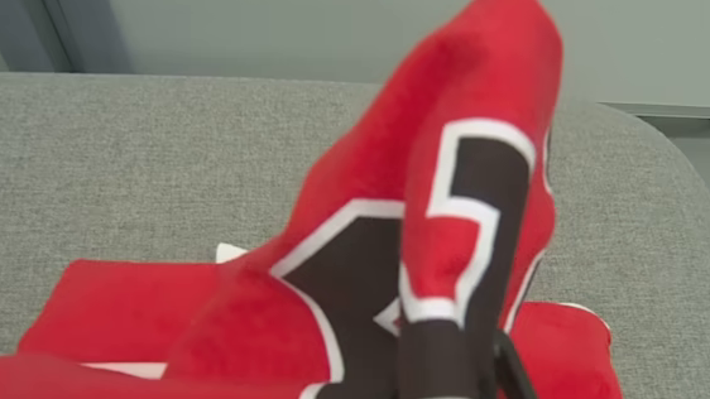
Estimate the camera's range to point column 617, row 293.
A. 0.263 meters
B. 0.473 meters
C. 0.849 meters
A
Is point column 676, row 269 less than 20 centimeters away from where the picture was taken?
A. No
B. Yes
A
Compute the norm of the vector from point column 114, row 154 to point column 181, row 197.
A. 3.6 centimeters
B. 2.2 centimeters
A
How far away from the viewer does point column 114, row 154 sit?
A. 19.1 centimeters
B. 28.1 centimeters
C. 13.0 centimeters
B
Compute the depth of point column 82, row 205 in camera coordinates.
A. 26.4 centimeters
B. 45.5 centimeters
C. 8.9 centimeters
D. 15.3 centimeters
A
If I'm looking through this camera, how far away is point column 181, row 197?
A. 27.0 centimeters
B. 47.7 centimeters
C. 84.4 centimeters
A
